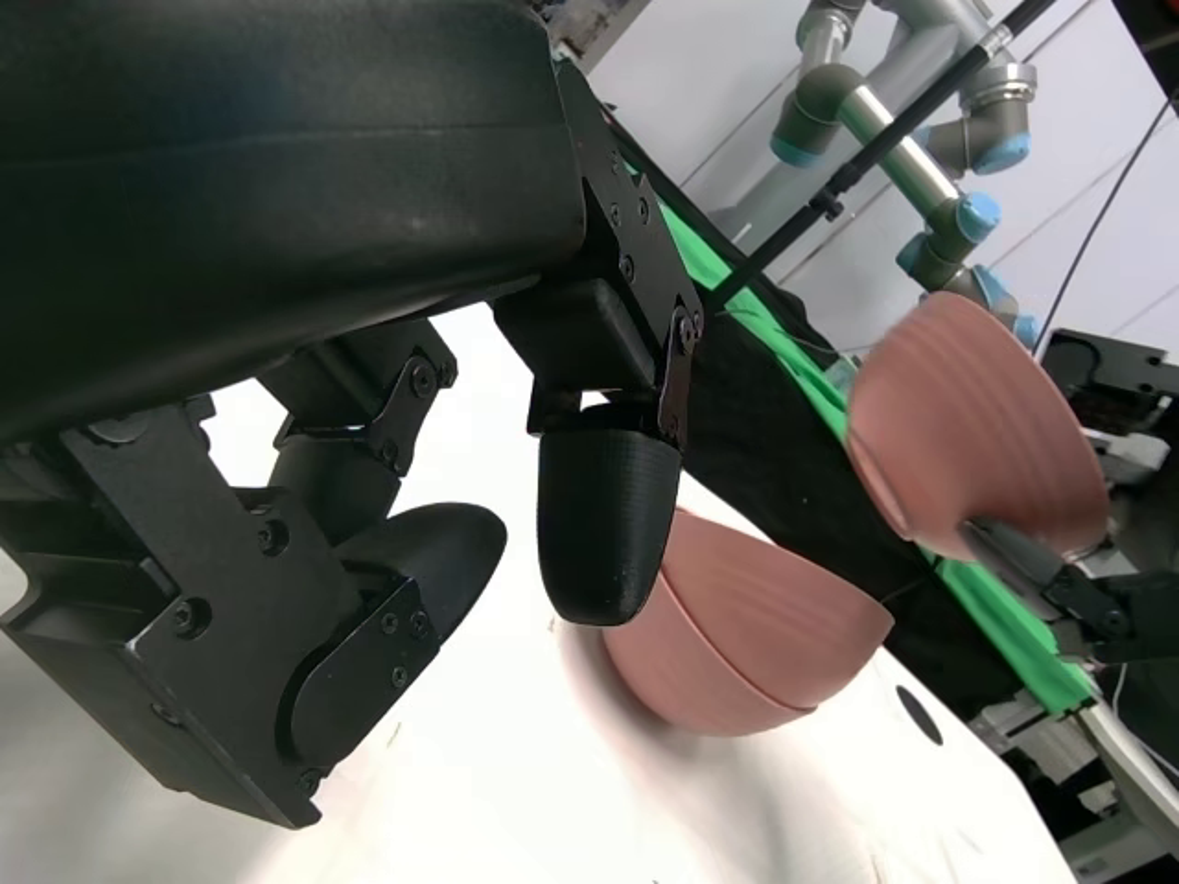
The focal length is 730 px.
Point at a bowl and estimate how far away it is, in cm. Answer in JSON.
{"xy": [964, 433], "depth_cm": 27.9}
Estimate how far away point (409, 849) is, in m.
0.196
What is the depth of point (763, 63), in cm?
203.1
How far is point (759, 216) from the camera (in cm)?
186.8
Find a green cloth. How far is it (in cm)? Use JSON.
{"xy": [1021, 636], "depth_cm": 102.3}
